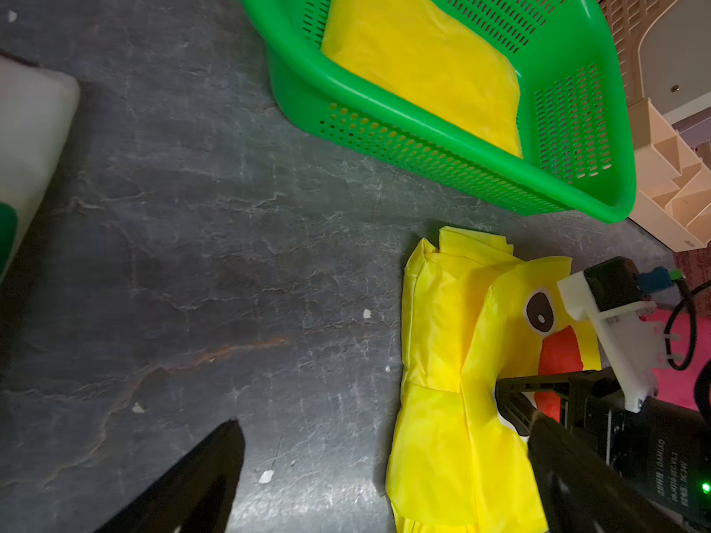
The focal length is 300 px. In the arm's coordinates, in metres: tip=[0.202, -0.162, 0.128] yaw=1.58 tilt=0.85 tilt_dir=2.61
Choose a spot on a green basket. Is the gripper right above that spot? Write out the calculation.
Green basket: pixel (575, 171)
Going straight down, the gripper lands at: (293, 384)
Offset right in the image: about 0.287 m
Offset up in the image: about 0.200 m
Image right, in the arm's axes = (cos(yaw), sin(yaw)) = (cos(1.58), sin(1.58)) = (-0.009, 1.000)
Image up, in the arm's axes = (-sin(yaw), cos(yaw)) = (-1.000, -0.009)
Move = offset right * image right + offset up * image up = 0.287 * (-0.009, 1.000) + 0.200 * (-1.000, -0.009) = (-0.203, 0.285) m
Target = tip + move = (0.202, -0.162) + (-0.203, 0.285) = (-0.001, 0.123) m
Distance to move = sqrt((-0.203)^2 + 0.285^2) = 0.350 m
Lined up (within 0.02 m)? 0.350 >= 0.02, so no
